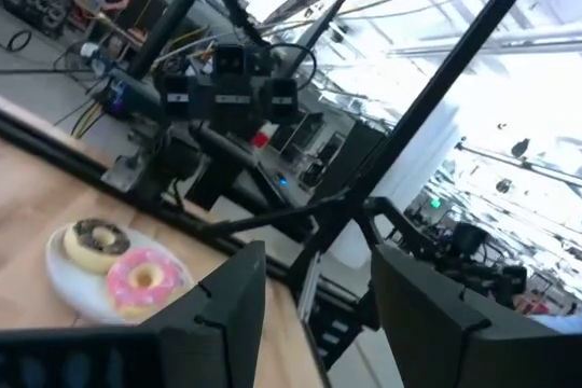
L/R of the white plate located at (79, 285) w.r.t. gripper ... left
the pink-iced donut located at (146, 279) L/R of the fingertips ... left
gripper advance to level with the pink-iced donut located at (146, 279) ... 0.309 m
range to the white plate located at (79, 285) ... 0.421 m
required vertical end effector shift to the white plate located at (79, 285), wrist frame ... 0.187 m down
